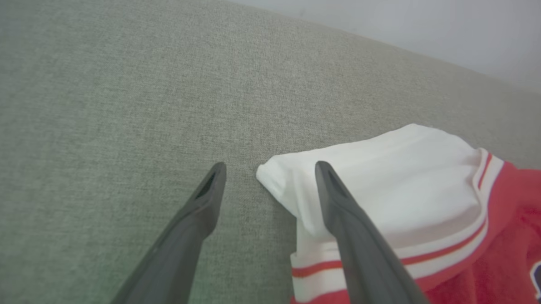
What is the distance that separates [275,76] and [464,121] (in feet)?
0.62

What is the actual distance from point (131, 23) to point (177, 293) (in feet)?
0.56

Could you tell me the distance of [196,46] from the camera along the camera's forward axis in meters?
0.15

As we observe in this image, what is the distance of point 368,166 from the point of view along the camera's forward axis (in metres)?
0.14

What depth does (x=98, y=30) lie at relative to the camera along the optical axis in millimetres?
138

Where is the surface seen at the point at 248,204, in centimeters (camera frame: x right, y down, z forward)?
(-1.1, 2.6, 10.9)

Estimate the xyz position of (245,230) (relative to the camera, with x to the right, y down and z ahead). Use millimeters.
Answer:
(-12, 37, 103)

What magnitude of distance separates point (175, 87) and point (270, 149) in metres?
0.07

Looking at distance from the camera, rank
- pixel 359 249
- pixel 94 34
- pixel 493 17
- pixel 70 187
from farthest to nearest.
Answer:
pixel 493 17
pixel 94 34
pixel 70 187
pixel 359 249

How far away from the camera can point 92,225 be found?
88mm

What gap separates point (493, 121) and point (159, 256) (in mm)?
323

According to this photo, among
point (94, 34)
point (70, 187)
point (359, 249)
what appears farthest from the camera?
point (94, 34)

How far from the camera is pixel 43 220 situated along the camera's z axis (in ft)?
0.28

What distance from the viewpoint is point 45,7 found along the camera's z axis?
13.8 cm

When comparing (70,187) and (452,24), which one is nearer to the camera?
(70,187)

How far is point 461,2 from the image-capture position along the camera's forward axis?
0.35 metres

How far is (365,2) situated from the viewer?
0.35 meters

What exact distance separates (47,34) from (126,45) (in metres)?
0.05

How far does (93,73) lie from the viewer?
0.12 metres

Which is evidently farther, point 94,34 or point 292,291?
point 94,34

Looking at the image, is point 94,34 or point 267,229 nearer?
point 267,229

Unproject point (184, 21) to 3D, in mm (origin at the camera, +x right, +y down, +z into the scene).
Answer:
(-64, -98, 166)

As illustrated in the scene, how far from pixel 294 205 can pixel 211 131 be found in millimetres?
60
